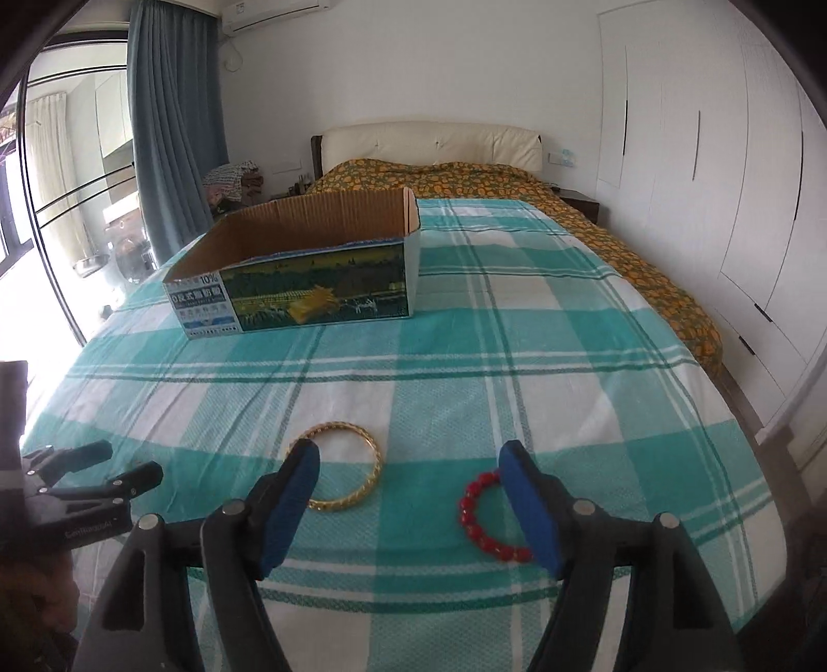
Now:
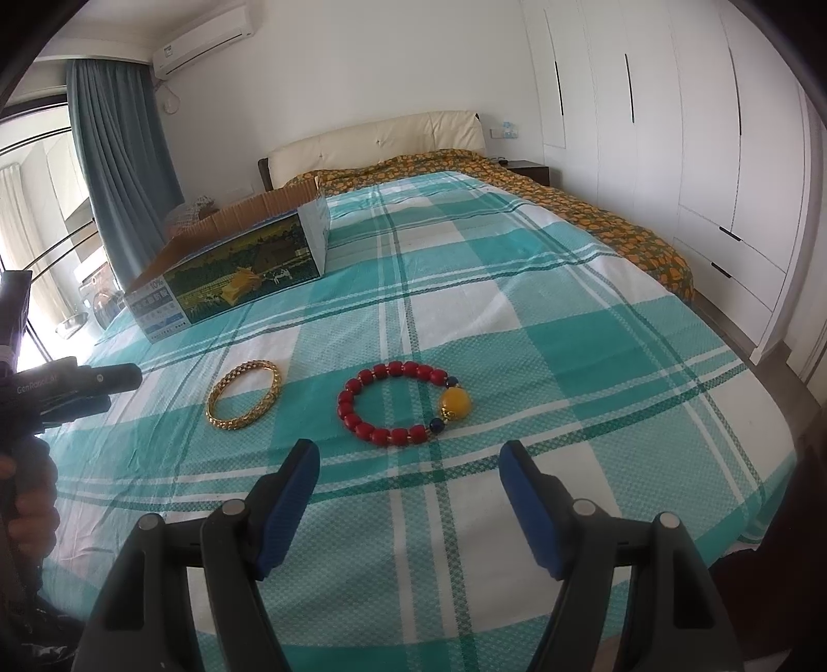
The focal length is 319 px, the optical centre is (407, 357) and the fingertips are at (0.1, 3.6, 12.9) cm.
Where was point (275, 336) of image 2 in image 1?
[363, 389]
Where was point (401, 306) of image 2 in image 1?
[510, 388]
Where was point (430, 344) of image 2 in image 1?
[545, 448]
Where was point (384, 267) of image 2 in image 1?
[483, 325]
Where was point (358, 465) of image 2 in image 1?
[479, 577]
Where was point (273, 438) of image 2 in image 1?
[380, 534]
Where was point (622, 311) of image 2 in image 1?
[698, 434]
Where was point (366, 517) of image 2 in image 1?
[489, 628]
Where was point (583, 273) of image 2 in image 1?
[669, 381]
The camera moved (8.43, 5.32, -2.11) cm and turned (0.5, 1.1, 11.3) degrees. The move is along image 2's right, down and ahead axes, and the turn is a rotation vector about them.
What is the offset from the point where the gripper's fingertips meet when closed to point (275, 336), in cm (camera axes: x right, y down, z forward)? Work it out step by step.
Same point in image 1: (363, 389)
Lens distortion: too large to triangulate
Depth by eye ≈ 26.7 cm
Right of the camera ≈ -11.8 cm
Down from the camera ≈ -1.9 cm
Offset = (right, down, depth) - fingertips = (-11.8, -1.9, 26.7) - (0.1, 3.6, 12.9) = (-11.9, -5.5, 13.8) cm
Is that point where the fingertips would close? no
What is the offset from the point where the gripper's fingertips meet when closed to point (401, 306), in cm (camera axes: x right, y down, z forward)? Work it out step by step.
Same point in image 1: (510, 388)
Lens distortion: small
With the camera's turn undone = (510, 388) rotated by (-0.5, -1.1, -11.3) degrees = (508, 371)
Disparity in x = 508 - 401 = 107 px
Pixels from centre = 508 - 407 = 101 px
Depth = (focal length × move right - pixels from centre × move ahead) / disparity = (319 × 8.43 - 101 × (-2.11)) / 107 = (2689.17 - (-213.11)) / 107 = 2902.28 / 107 = 27.1 cm
Right of the camera = (x - centre x) × depth / focal length = (401 - 407) × 27.1 / 319 = -0.5 cm
Down from the camera = (y - centre y) × depth / focal length = (306 - 357) × 27.1 / 319 = -4.3 cm
Offset = (right, down, depth) - fingertips = (-0.5, -4.3, 27.1) - (0.1, 3.6, 12.9) = (-0.6, -7.9, 14.2) cm
Is that point where the fingertips would close? no
